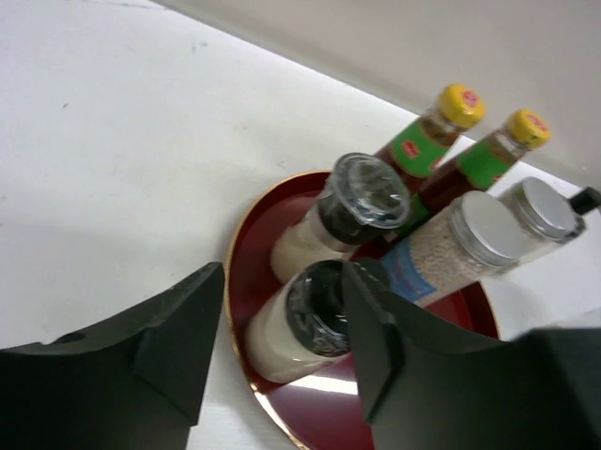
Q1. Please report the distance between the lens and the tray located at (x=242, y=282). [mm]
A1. approximately 325 mm

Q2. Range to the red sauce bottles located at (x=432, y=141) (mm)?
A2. approximately 265 mm

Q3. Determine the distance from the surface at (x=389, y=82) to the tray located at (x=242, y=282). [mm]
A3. approximately 449 mm

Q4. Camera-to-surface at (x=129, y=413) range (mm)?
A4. approximately 67 mm

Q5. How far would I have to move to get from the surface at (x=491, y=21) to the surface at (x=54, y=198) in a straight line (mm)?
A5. approximately 573 mm

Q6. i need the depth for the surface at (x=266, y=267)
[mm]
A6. approximately 343 mm

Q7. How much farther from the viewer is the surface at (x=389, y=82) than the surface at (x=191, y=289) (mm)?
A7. approximately 491 mm

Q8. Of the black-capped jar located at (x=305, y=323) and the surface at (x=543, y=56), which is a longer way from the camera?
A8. the surface at (x=543, y=56)

